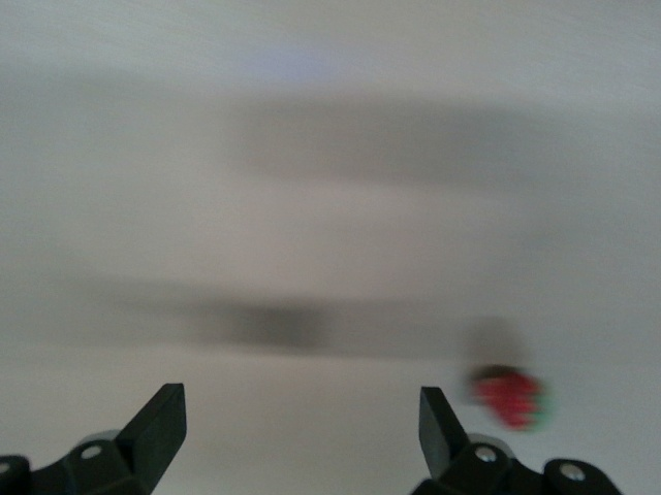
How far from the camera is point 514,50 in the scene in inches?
6.36

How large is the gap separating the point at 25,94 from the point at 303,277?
0.138 meters

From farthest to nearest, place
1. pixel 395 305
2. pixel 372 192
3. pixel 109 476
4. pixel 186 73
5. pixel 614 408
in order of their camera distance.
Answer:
1. pixel 614 408
2. pixel 395 305
3. pixel 372 192
4. pixel 186 73
5. pixel 109 476

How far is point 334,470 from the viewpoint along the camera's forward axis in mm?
247

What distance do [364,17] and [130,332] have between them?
18.3cm

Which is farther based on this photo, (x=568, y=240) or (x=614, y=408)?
(x=614, y=408)

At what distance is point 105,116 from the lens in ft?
0.538

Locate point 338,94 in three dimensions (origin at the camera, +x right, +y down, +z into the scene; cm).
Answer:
(0.2, -6.4, 16.5)

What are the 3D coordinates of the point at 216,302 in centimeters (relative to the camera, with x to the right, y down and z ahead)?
(-5.8, 2.7, 19.9)

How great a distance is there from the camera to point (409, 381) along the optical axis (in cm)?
22.4

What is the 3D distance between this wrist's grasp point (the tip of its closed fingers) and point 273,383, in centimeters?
6.2

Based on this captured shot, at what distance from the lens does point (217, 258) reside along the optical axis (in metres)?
0.190

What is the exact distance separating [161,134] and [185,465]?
194 mm

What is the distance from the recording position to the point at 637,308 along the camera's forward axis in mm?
213

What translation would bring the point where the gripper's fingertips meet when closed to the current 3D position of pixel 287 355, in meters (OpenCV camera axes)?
(-0.013, -0.003, 0.049)

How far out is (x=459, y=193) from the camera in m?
0.184

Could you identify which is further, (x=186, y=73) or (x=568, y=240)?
(x=568, y=240)

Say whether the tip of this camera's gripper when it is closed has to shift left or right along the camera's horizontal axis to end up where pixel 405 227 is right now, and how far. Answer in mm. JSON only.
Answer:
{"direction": "right", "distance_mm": 45}

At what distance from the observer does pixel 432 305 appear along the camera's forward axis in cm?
20.6

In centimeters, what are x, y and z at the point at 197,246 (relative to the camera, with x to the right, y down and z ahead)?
(-6.4, -0.1, 18.8)

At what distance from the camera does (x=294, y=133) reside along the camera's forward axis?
17.0 centimetres

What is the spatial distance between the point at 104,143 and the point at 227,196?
2.16 inches

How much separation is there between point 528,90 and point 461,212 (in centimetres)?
5.9

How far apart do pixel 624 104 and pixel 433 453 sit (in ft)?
0.544

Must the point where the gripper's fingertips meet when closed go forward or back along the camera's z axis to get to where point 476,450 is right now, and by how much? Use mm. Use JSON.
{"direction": "back", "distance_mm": 58}

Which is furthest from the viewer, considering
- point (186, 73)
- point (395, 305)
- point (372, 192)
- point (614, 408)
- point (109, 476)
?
point (614, 408)

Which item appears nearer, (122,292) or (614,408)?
(122,292)
